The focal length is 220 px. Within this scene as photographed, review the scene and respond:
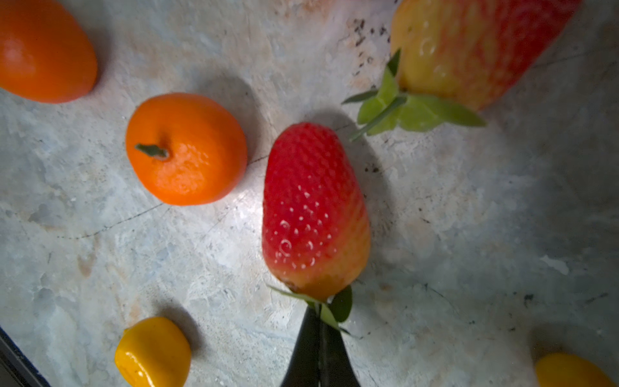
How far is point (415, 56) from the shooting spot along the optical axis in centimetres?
6.4

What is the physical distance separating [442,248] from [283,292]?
0.245 ft

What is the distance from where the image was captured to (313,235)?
74 millimetres

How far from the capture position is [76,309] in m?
0.137

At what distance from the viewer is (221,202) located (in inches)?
4.23

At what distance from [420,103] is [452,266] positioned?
0.220ft

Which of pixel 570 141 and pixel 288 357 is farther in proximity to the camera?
pixel 288 357

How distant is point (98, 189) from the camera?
119 mm

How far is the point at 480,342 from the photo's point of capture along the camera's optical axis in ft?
0.317

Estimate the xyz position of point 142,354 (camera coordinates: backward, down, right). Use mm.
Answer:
(-105, 74, -83)

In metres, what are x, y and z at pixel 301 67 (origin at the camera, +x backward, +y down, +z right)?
(-0.091, -0.048, -0.005)

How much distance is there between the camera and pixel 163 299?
12.3 cm

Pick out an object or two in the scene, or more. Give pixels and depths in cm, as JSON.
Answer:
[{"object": "red strawberry", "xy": [314, 214], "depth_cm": 7.5}]

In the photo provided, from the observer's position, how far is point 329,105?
0.092 meters

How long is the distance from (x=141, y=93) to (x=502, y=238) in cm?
17.3

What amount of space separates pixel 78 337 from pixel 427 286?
8.38 inches

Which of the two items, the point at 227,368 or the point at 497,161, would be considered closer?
the point at 497,161

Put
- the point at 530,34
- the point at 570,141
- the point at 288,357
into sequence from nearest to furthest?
the point at 530,34, the point at 570,141, the point at 288,357
